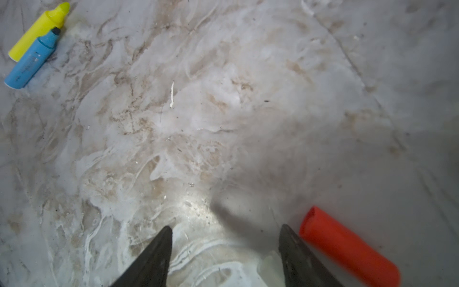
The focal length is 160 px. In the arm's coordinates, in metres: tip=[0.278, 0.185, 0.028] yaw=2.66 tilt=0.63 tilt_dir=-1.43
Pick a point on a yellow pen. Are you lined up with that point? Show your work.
Yellow pen: at (37, 32)
Going straight down, the gripper lands at: (235, 224)
Error right in the image ~ -0.228 m
Error up in the image ~ 0.167 m
Image right, in the arm's axes = (cos(yaw), sin(yaw)) = (cos(2.66), sin(2.66)) = (-0.886, 0.463)
Image up, in the arm's axes = (-sin(yaw), cos(yaw)) = (-0.463, -0.886)
Move = error right * image right + error up * image up = -0.228 * (-0.886, 0.463) + 0.167 * (-0.463, -0.886) = (0.125, -0.254) m
New position = tip + move = (0.278, 0.185) + (0.125, -0.254) = (0.403, -0.069) m
Distance to move = sqrt(0.125**2 + (-0.254)**2) = 0.283 m
Lined up (within 0.02 m)? 0.283 >= 0.02, so no
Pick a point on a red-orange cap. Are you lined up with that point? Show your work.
Red-orange cap: at (348, 248)
Going straight down, the gripper lands at: (235, 224)
Error right in the image ~ 0.060 m
Error up in the image ~ 0.003 m
Image right, in the arm's axes = (cos(yaw), sin(yaw)) = (cos(2.66), sin(2.66)) = (-0.886, 0.463)
Image up, in the arm's axes = (-sin(yaw), cos(yaw)) = (-0.463, -0.886)
Move = error right * image right + error up * image up = 0.060 * (-0.886, 0.463) + 0.003 * (-0.463, -0.886) = (-0.055, 0.025) m
New position = tip + move = (0.278, 0.185) + (-0.055, 0.025) = (0.223, 0.210) m
Distance to move = sqrt((-0.055)**2 + 0.025**2) = 0.060 m
Lined up (within 0.02 m)? 0.060 >= 0.02, so no
